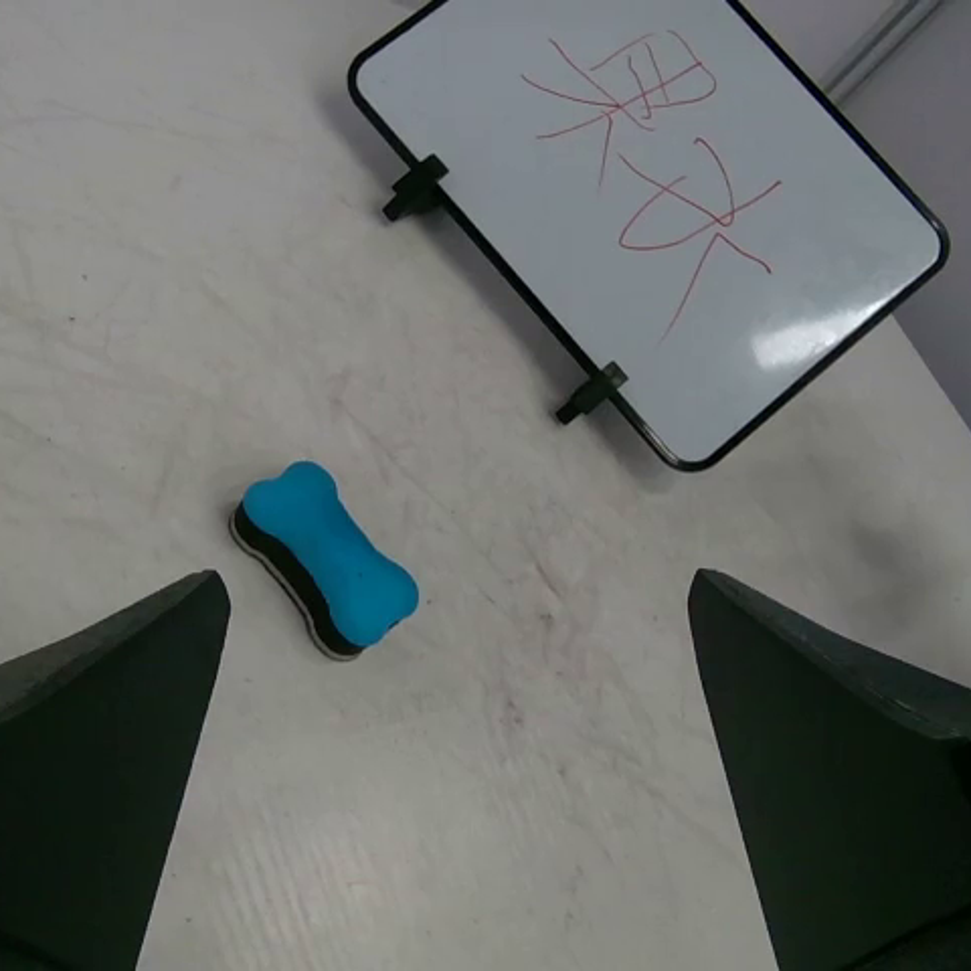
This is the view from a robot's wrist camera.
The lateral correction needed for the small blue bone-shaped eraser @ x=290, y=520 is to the left.
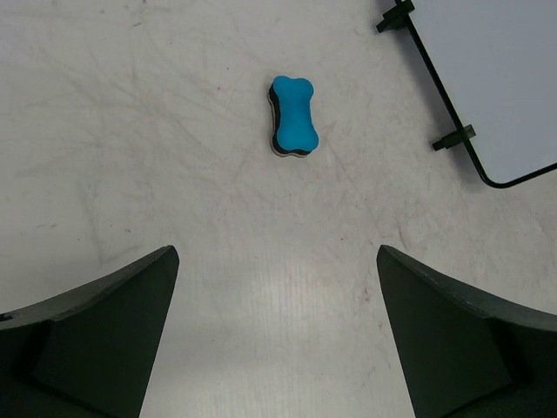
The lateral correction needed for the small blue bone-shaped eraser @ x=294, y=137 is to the right.
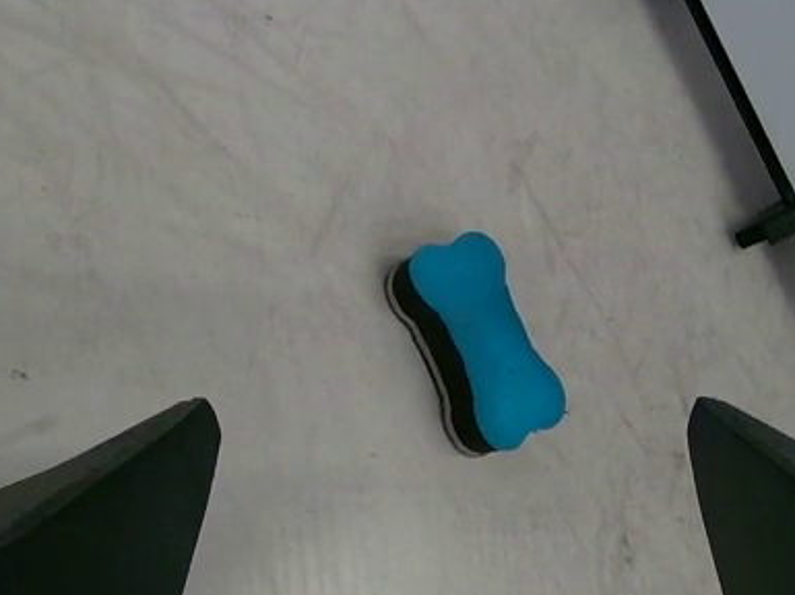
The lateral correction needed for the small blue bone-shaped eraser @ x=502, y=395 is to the right.
